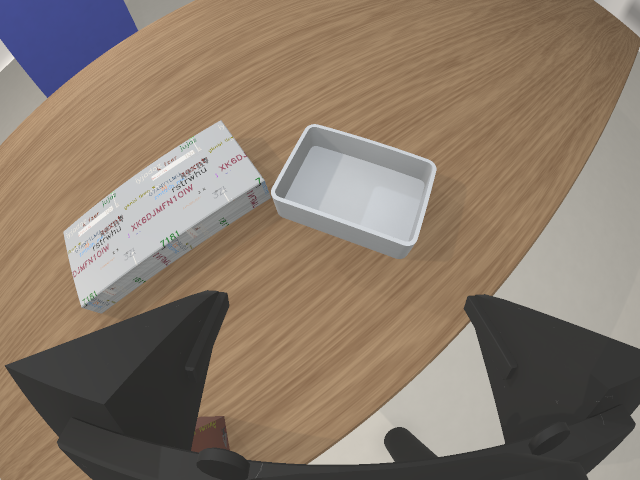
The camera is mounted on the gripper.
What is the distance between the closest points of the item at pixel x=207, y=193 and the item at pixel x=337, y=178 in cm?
0.8

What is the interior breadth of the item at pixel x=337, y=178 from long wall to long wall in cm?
6.4

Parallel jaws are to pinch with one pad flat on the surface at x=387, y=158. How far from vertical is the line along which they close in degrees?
90

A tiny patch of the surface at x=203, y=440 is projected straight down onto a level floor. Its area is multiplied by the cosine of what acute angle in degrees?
90

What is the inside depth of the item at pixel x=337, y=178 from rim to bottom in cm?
2.3

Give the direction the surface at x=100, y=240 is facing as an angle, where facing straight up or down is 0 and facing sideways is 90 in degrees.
0

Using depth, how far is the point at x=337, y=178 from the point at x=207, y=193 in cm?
9.5

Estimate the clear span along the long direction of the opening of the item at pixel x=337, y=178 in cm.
9.4

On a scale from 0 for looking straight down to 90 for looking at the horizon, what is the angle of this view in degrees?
21

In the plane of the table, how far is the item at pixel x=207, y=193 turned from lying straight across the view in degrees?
35

